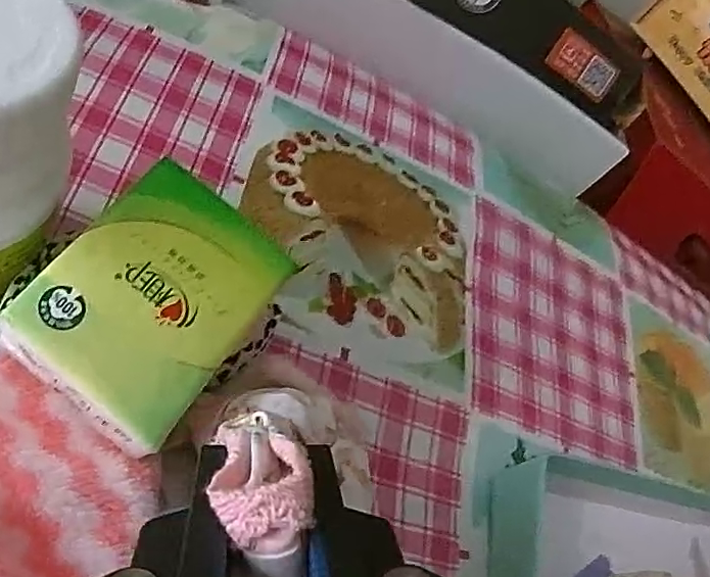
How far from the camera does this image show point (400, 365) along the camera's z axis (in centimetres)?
24.7

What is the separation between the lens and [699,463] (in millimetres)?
339

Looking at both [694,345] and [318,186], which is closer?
[318,186]

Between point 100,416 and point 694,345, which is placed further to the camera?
point 694,345

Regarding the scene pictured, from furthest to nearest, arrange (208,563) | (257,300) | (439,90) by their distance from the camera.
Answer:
(439,90) → (257,300) → (208,563)

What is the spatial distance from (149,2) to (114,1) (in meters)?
0.02

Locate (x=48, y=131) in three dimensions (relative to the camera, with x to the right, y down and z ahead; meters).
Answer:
(-0.063, -0.034, 0.117)

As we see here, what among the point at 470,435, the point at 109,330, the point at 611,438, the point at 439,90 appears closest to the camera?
the point at 109,330

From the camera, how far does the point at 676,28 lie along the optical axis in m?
0.52

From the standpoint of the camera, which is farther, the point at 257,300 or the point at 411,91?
the point at 411,91

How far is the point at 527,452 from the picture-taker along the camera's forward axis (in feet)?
0.86

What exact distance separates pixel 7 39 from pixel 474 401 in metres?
0.22

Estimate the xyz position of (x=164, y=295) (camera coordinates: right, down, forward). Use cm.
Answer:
(-4.3, 0.2, 13.7)

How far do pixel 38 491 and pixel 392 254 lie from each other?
18.7cm

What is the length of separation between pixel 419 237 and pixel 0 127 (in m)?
0.21

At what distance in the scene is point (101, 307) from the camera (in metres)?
0.13

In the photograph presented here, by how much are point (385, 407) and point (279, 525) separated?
5.50 inches

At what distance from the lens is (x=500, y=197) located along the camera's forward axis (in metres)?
0.34

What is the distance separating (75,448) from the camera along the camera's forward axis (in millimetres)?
132

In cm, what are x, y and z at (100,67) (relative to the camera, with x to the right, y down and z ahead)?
(-10.5, -9.5, 23.8)

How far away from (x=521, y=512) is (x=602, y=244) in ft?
0.71

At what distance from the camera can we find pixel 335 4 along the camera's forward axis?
1.132ft

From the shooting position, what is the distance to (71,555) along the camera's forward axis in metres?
0.11
